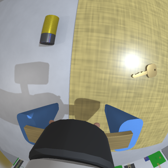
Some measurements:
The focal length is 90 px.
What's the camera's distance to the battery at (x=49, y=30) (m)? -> About 0.117 m
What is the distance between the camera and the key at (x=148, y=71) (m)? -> About 0.135 m
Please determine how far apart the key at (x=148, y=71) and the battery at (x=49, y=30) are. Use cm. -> About 18.4 cm
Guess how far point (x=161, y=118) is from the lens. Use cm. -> About 15.6 cm
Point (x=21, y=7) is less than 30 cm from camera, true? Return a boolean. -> True
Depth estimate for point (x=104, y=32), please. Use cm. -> About 13.1 cm
